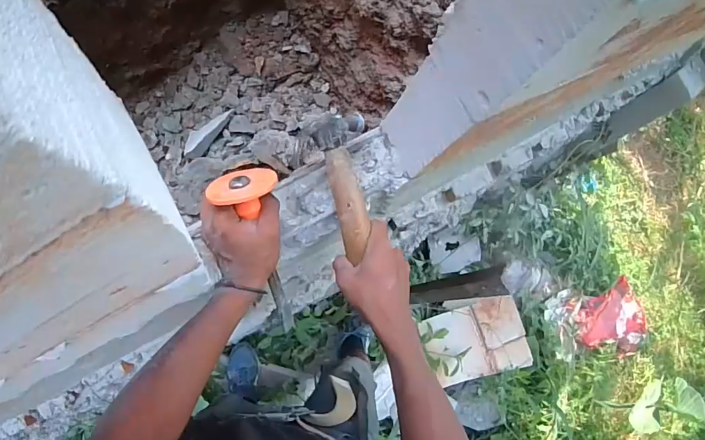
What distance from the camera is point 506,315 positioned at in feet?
4.58

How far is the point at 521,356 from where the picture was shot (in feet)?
4.35

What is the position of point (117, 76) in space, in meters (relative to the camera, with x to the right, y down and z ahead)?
(-0.467, -0.320, 0.761)

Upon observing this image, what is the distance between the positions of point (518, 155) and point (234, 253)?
514 millimetres

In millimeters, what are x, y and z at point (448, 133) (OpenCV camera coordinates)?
(95, -85, 407)

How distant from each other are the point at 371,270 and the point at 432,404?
0.16 metres

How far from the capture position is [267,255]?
446 mm

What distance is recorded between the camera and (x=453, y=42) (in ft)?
1.06

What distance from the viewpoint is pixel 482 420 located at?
51.89 inches

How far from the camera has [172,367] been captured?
358mm

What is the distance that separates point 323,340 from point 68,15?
1.19 metres

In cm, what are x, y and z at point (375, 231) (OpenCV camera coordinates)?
(2.7, 1.3, 49.8)

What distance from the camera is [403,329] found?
0.45 metres

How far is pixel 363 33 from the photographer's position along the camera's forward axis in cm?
71.0

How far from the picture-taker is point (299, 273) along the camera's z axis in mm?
599

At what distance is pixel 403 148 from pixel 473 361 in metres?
1.07
